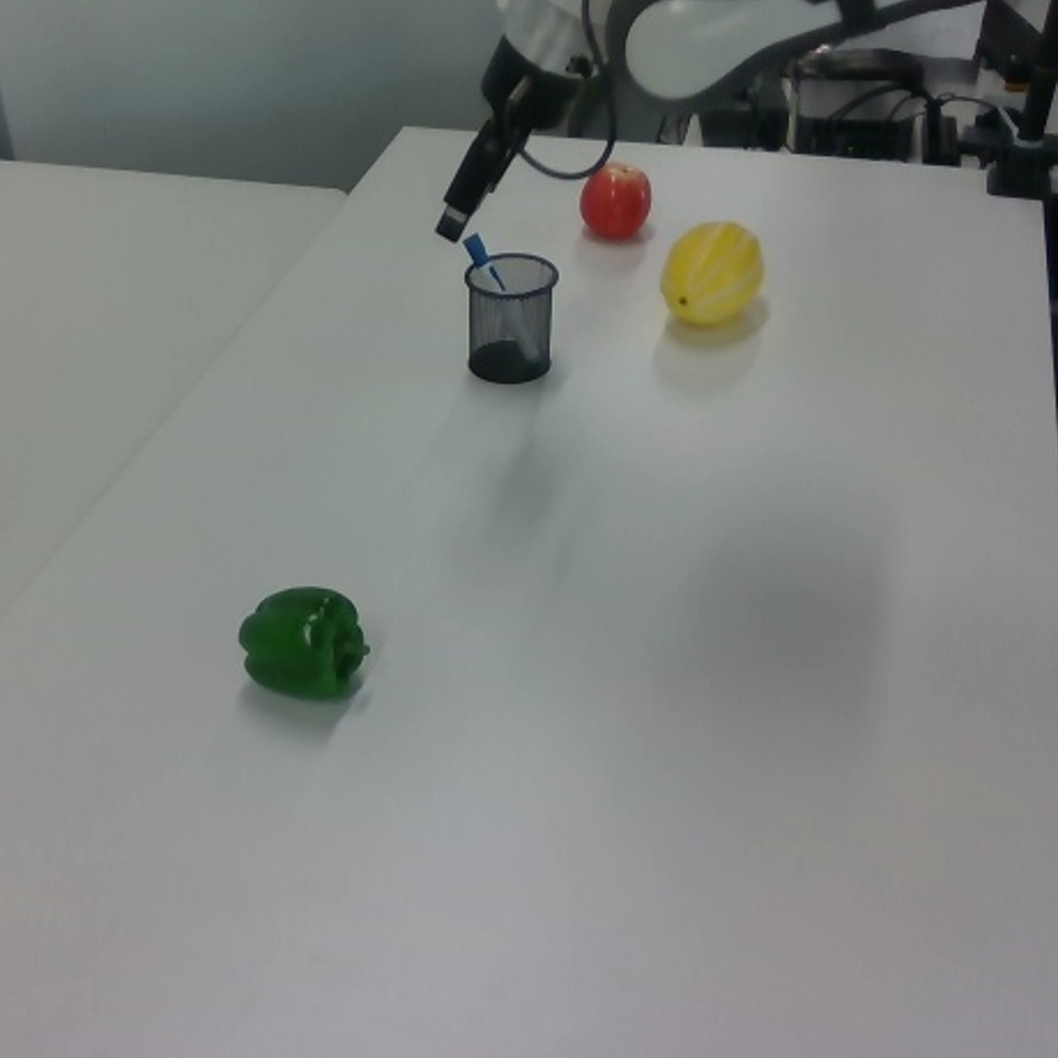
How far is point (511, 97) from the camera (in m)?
1.081
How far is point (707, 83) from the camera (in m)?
0.919
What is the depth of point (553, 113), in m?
1.088
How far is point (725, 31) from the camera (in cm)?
89.5
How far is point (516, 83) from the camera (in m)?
1.073
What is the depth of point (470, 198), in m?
1.118
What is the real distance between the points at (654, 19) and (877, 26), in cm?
13.6
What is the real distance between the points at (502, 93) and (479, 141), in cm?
4.1
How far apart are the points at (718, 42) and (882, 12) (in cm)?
9.8
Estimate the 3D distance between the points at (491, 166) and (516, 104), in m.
0.050
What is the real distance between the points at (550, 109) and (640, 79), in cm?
15.4
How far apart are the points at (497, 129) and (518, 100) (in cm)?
3.1
